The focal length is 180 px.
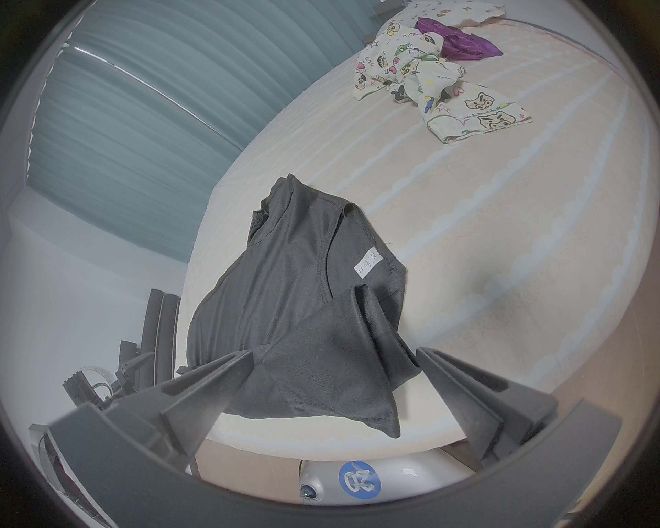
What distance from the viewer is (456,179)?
15.6 centimetres

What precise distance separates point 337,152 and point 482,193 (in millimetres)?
259

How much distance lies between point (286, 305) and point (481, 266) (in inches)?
8.75

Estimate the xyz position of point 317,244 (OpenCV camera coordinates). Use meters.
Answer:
(-0.016, -0.026, 0.231)

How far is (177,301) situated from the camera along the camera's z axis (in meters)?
1.662

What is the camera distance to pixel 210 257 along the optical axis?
535mm

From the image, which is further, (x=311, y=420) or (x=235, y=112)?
(x=235, y=112)

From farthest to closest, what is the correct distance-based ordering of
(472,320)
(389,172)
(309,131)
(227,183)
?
(227,183) → (309,131) → (389,172) → (472,320)

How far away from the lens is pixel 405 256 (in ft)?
0.545

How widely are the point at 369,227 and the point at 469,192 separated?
4.54 inches

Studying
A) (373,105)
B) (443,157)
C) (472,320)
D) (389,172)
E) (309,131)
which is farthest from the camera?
(309,131)

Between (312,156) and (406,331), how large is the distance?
14.81 inches

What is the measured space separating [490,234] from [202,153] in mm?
1832

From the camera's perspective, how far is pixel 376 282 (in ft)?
0.557

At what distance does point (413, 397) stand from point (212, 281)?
1.712 ft

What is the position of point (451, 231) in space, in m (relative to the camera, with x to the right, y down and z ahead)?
(0.114, -0.031, 0.146)

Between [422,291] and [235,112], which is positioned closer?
[422,291]

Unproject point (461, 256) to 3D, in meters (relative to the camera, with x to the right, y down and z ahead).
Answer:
(0.115, -0.007, 0.134)

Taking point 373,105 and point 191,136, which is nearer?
point 373,105

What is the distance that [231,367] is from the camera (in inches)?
2.68

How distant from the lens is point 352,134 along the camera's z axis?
0.299 m

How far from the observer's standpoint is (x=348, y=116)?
34.0 centimetres

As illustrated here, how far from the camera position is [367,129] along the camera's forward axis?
278 mm
